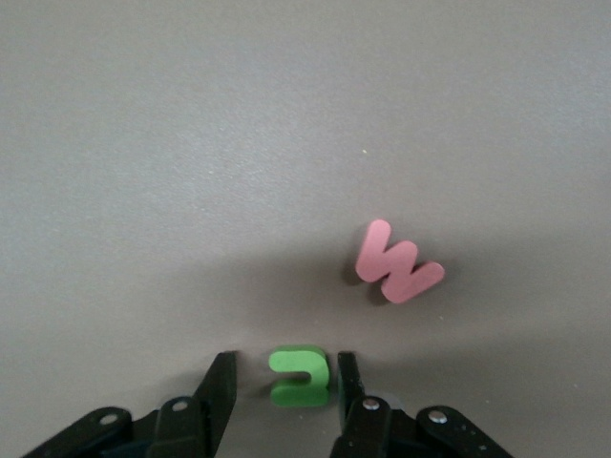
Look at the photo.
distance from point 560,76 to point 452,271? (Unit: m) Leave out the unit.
0.093

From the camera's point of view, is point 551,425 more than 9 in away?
No

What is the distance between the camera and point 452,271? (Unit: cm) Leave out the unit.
15.6

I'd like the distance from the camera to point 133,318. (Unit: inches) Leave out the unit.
6.2

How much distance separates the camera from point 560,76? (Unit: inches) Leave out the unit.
6.0

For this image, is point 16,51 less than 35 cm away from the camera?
Yes

